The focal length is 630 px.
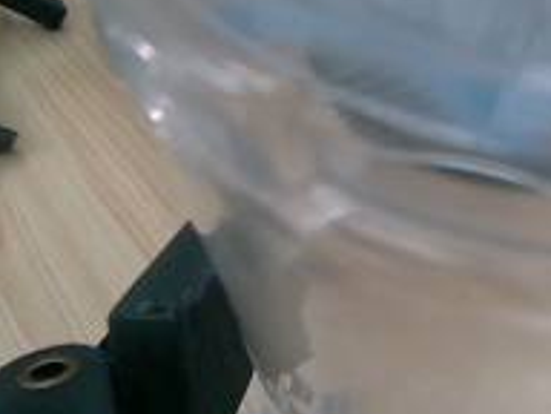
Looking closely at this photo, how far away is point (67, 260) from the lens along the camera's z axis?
34.8cm

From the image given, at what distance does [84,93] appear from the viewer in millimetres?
404

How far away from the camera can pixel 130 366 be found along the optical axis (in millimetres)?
73

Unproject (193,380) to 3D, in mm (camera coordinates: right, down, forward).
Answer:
(-9, 19, 72)

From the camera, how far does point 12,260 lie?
0.357 metres

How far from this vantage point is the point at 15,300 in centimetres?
34.4

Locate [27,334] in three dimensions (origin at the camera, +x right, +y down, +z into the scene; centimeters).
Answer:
(-11.8, 6.3, 33.3)

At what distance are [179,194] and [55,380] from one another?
0.932 feet

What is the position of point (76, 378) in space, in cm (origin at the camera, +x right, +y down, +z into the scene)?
(-2.0, 1.7, 6.9)

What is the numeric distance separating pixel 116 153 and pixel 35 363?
31.3cm

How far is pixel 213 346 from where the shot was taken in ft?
0.258

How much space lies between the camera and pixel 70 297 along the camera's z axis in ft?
1.104

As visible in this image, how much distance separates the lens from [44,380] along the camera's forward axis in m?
0.069

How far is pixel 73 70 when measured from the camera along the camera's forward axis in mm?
417
